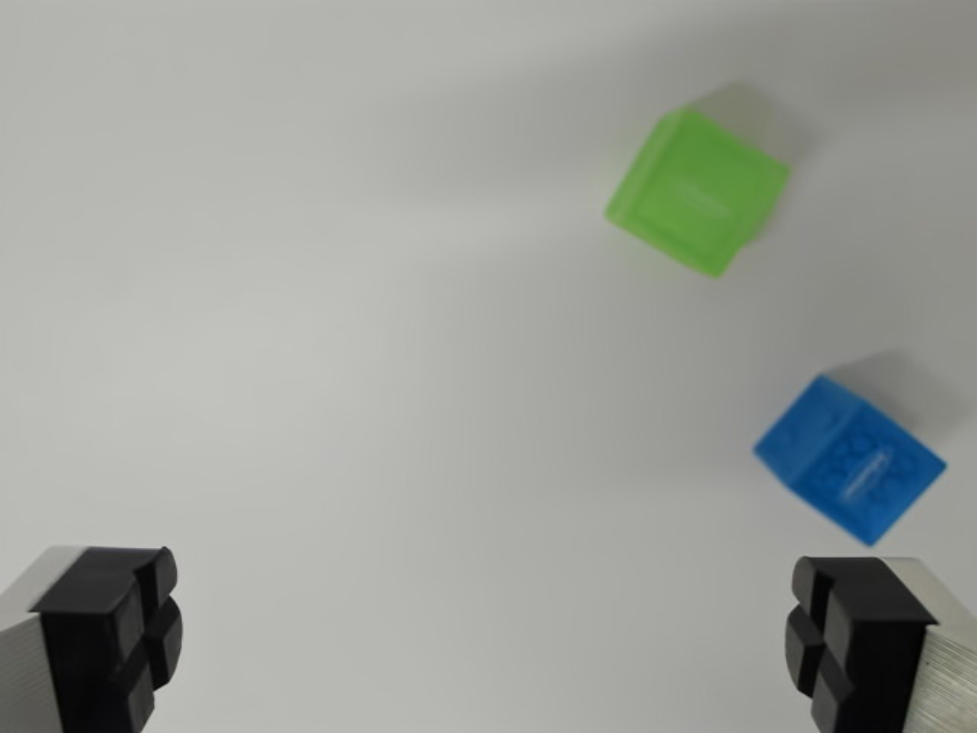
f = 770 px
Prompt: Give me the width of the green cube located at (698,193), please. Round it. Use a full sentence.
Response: To fit around the green cube located at (698,193), the fingers should spread 7 centimeters.

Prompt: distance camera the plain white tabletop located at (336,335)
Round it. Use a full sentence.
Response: The plain white tabletop has a depth from the camera of 41 centimeters.

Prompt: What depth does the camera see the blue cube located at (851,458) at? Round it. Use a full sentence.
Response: The range from the camera to the blue cube located at (851,458) is 37 centimeters.

